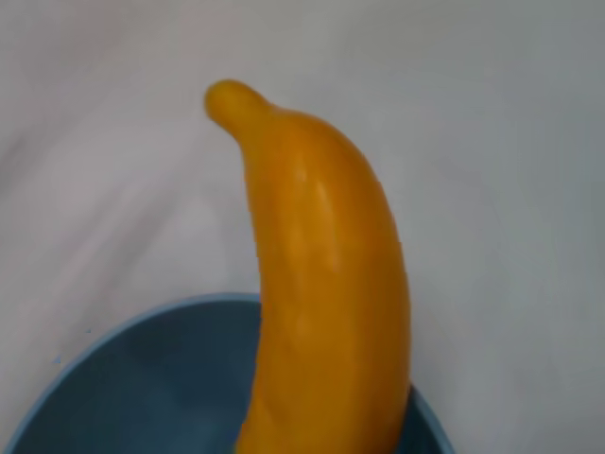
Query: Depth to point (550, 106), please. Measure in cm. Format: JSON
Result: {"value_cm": 27.6}
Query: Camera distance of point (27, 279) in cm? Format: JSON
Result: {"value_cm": 31.4}
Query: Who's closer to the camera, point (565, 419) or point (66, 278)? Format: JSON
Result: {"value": "point (565, 419)"}
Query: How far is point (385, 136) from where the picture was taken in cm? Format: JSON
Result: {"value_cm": 29.4}
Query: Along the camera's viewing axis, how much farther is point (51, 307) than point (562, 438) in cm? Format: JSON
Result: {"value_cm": 8.8}
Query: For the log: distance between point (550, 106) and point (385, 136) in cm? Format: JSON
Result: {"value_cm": 7.9}
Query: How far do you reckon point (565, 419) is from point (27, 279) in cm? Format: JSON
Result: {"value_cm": 27.1}
